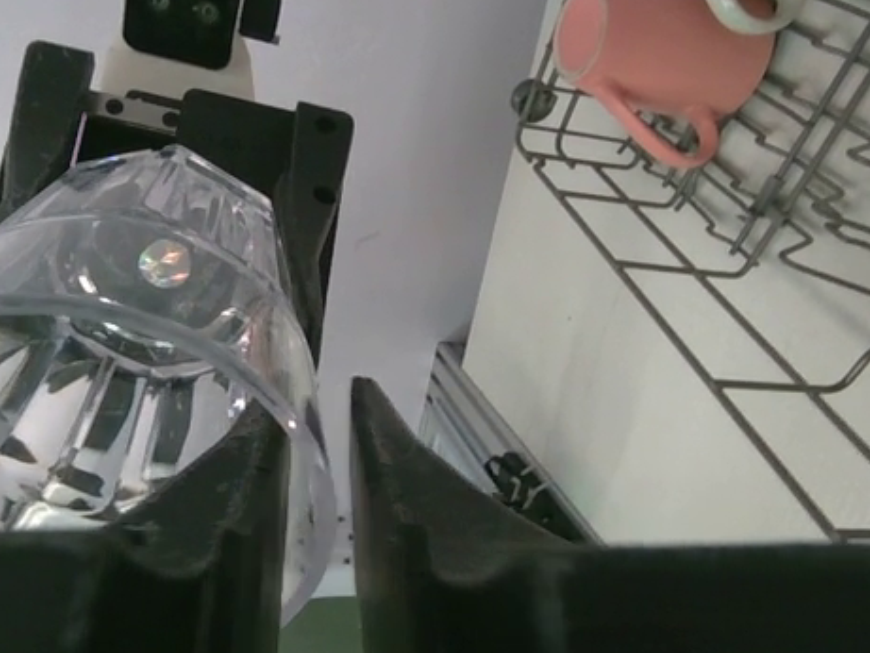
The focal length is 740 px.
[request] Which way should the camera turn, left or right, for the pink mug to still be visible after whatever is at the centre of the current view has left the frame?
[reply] right
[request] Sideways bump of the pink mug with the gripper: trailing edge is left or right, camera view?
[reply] left
